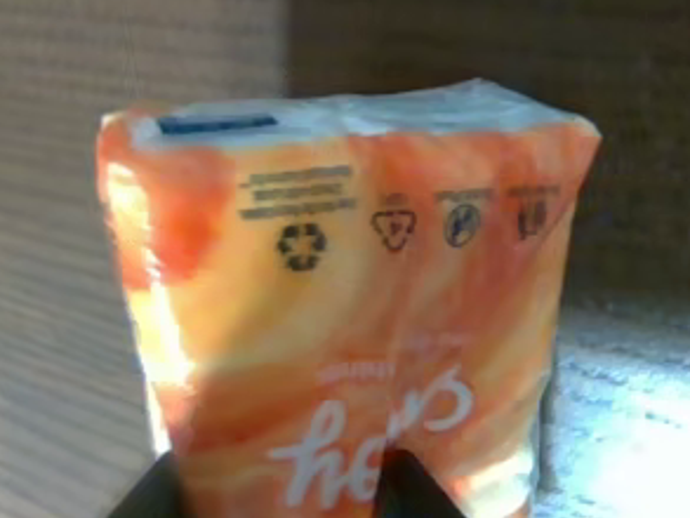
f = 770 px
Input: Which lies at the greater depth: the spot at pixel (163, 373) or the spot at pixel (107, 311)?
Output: the spot at pixel (107, 311)
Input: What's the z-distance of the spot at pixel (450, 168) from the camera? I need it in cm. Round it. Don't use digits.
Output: eight centimetres
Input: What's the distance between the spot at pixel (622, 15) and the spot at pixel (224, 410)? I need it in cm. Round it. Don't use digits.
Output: six centimetres
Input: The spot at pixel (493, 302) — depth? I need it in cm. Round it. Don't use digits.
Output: nine centimetres
